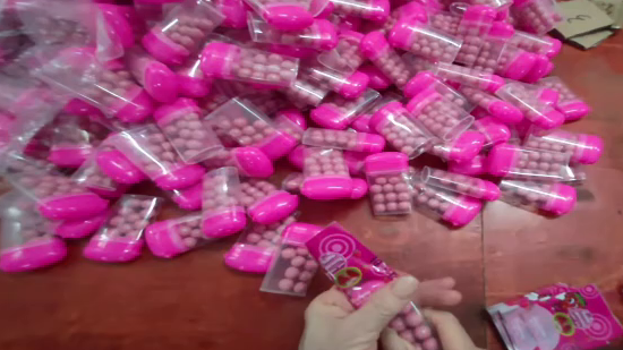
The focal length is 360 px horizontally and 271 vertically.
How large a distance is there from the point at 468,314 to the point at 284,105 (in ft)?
0.977

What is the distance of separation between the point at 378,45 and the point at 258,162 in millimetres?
177

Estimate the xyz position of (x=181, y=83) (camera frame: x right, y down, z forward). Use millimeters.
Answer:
(-97, -96, 314)

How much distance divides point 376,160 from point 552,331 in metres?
0.225

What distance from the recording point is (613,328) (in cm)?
22.4

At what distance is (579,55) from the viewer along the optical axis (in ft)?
1.193

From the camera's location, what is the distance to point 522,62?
323 millimetres

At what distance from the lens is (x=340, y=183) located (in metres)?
0.290

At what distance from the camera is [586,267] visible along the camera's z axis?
258mm

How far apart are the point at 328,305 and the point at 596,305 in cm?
20.8

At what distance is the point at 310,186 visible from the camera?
0.286m

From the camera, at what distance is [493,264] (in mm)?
275

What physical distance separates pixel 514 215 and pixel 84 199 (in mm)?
359

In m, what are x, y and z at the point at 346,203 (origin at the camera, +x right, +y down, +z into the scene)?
(0.033, 0.034, 0.329)

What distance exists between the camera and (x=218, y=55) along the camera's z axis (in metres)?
0.298

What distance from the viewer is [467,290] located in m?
0.270

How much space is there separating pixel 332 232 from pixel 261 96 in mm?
204

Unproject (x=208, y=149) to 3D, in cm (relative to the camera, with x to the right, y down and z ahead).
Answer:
(-7.8, -2.7, 31.7)
